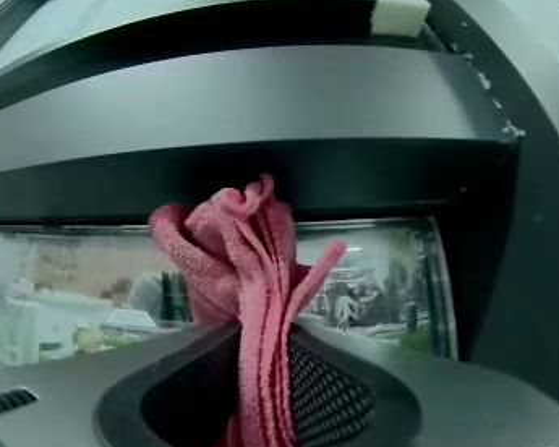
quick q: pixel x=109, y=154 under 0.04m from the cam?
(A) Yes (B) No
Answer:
(B) No
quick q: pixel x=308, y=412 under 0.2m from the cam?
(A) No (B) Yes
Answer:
(B) Yes
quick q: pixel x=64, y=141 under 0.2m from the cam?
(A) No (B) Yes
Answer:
(B) Yes
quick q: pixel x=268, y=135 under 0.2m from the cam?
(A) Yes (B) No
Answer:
(A) Yes
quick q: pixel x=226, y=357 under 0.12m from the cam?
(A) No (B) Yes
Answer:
(B) Yes
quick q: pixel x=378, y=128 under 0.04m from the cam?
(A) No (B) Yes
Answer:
(A) No
